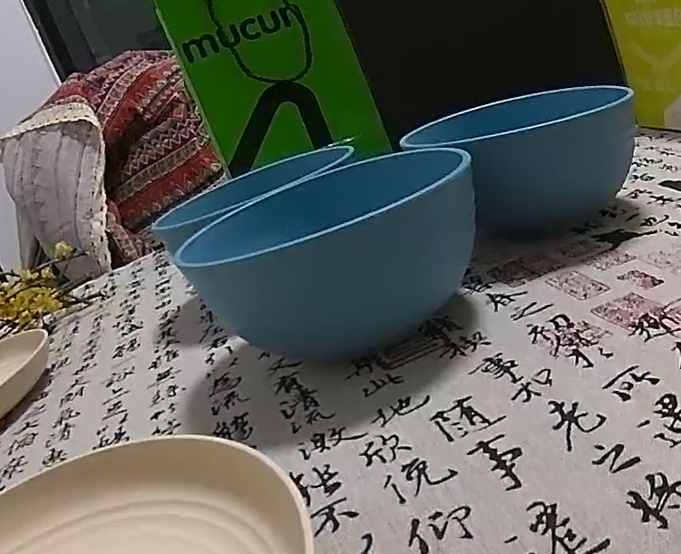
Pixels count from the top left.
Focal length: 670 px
What distance separates the spot at (294, 272) from the camera?
1. 50 centimeters
2. 28 centimeters
2. 28 centimeters
Looking at this photo, what's the depth of the spot at (398, 372)?
1. 48 centimeters
2. 19 centimeters
3. 30 centimeters
4. 76 centimeters
3. 30 centimeters
How far back from the spot at (579, 301) is the spot at (25, 72) along the optical axis?
1. 782 centimeters
2. 74 centimeters
3. 356 centimeters
4. 162 centimeters
4. 162 centimeters
